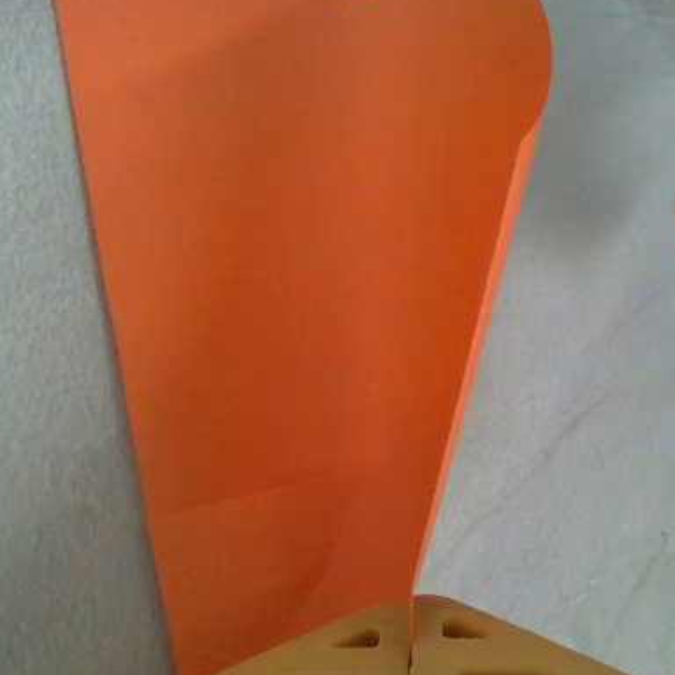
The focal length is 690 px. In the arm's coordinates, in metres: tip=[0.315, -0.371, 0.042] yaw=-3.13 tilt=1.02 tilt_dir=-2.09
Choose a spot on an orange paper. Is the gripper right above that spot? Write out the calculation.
Orange paper: at (308, 155)
Spot straight below the gripper: (315, 630)
Error right in the picture: about -0.009 m
Error up in the picture: about 0.086 m
Picture right, in the arm's axes = (cos(yaw), sin(yaw)) = (cos(-3.13), sin(-3.13)) = (-1.000, -0.012)
Picture up, in the arm's axes = (-sin(yaw), cos(yaw)) = (0.012, -1.000)
Move = error right * picture right + error up * picture up = -0.009 * (-1.000, -0.012) + 0.086 * (0.012, -1.000) = (0.010, -0.086) m
New position = tip + move = (0.315, -0.371) + (0.010, -0.086) = (0.325, -0.457) m
Distance to move = sqrt(0.010^2 + (-0.086)^2) = 0.087 m
Lined up (within 0.02 m)? 0.087 >= 0.02, so no
